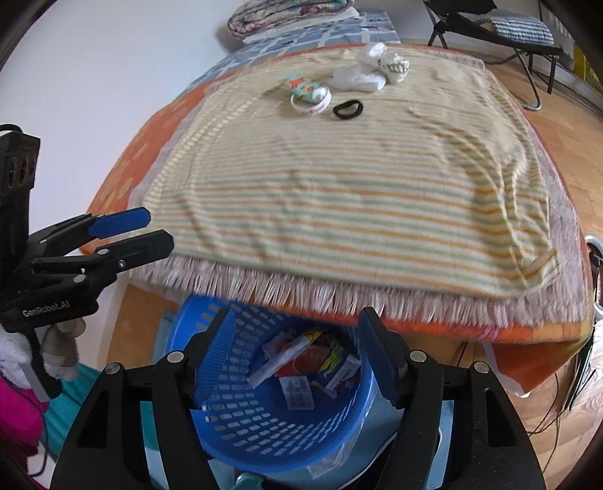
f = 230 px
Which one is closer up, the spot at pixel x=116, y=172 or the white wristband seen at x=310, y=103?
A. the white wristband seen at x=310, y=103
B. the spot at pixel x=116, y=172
A
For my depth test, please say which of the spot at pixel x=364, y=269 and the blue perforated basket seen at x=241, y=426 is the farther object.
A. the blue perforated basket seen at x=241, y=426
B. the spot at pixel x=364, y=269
A
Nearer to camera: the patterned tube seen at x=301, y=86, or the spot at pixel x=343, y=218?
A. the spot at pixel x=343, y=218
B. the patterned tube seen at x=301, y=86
A
